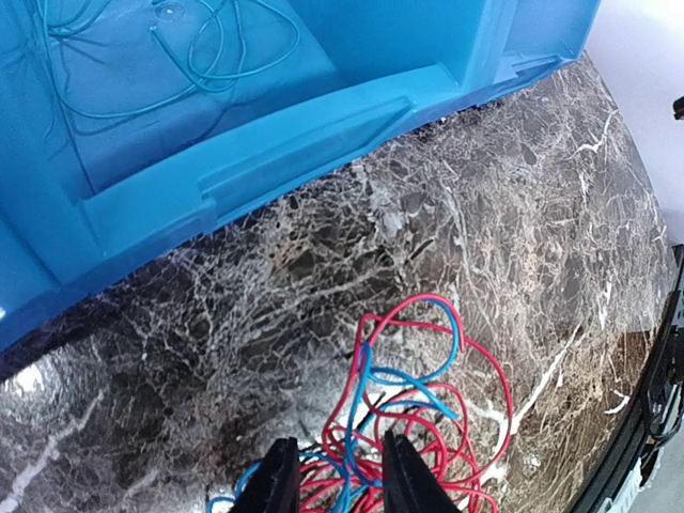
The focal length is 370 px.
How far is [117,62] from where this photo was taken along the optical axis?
0.410 ft

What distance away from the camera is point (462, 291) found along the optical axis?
0.175 m

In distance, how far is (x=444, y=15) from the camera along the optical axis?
108 millimetres

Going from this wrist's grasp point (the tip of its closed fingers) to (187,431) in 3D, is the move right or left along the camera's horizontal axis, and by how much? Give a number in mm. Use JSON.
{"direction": "left", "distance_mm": 55}

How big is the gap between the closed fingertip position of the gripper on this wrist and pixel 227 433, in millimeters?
52

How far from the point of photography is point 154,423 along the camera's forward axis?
0.368 feet

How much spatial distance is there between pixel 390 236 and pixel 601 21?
0.522 meters

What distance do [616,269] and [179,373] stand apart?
33.2 cm

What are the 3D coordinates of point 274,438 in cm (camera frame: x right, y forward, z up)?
(-2.3, 12.8, -6.9)

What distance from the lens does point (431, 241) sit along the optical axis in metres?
0.173

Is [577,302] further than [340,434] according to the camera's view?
Yes

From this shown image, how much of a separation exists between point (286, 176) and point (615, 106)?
1.538 feet

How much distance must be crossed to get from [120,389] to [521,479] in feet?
0.713

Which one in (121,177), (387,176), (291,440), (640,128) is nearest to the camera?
(291,440)

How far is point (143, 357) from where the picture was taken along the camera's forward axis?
11.6 cm

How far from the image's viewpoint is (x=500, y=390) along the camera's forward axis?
0.176 m

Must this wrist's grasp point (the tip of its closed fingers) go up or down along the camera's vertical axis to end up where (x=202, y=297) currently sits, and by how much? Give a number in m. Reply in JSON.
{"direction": "up", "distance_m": 0.040}

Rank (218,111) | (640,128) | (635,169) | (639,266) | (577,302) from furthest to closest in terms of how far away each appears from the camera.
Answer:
(640,128) > (635,169) > (639,266) > (577,302) > (218,111)

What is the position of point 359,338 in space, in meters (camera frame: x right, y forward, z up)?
(0.011, 0.148, -0.033)

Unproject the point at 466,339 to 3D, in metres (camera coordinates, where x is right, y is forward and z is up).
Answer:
(0.065, 0.169, -0.040)

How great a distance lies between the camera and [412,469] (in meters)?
0.071

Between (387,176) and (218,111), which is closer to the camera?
(218,111)

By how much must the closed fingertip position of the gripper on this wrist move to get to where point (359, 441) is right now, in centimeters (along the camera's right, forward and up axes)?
(0.9, 4.8, -2.3)

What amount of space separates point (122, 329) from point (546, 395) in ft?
0.753

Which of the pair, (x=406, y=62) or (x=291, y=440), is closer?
(x=291, y=440)

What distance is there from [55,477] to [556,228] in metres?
0.305

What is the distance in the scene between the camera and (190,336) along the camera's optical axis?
12.4 centimetres
